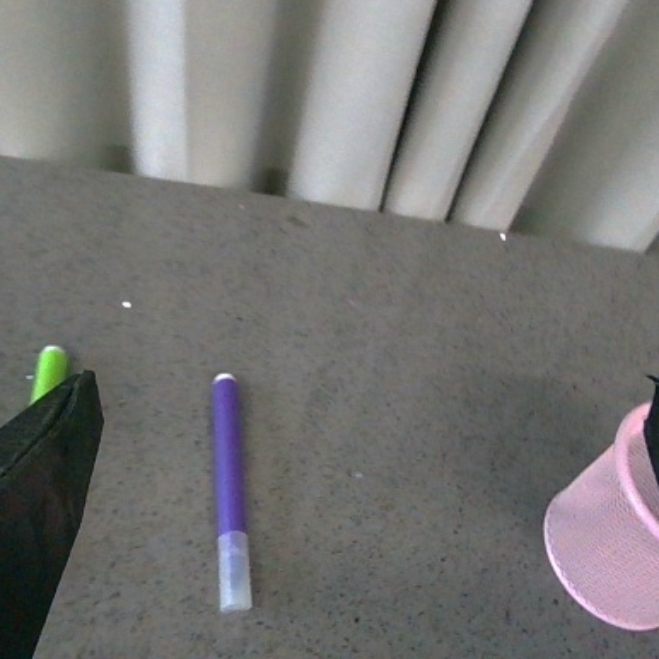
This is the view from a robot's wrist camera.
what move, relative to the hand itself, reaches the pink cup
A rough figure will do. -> right: 14cm, down: 22cm and forward: 15cm
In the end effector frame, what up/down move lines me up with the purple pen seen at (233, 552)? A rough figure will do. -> down: 23cm
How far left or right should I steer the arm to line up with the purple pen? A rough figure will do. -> left: 5cm
